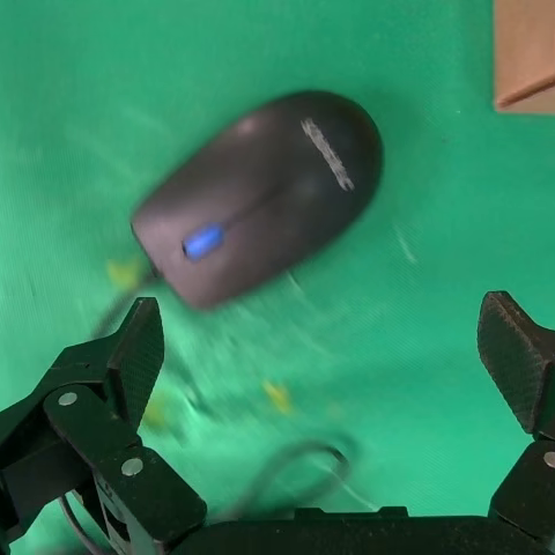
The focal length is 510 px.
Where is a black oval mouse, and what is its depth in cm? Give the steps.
Position in the image: (272, 190)
Endpoints: (156, 271), (371, 119)
Apparent size = sqrt((371 - 156)**2 + (271 - 119)**2) = 263 px
Physical size ~ 11.0 cm
Depth = focal length * physical size / apparent size = 510 * 11.0 / 263 = 21.3 cm
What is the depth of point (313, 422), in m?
0.227
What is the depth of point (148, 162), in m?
0.209
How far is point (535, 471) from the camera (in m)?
0.079
